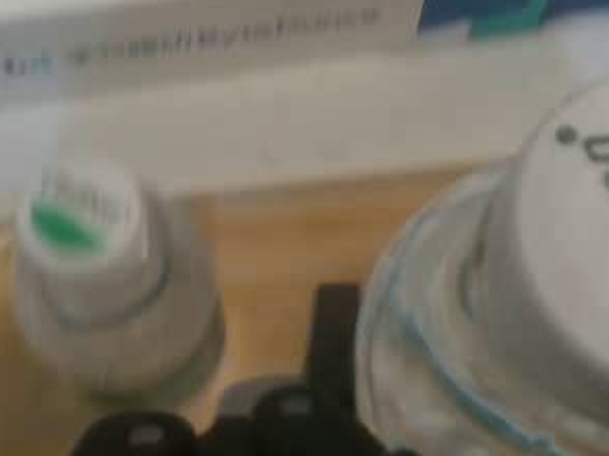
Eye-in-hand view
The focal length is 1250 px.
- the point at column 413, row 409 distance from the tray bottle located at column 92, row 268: 17.9 cm
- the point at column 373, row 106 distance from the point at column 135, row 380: 19.1 cm
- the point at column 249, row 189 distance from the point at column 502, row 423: 38.4 cm
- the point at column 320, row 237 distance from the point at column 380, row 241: 2.4 cm
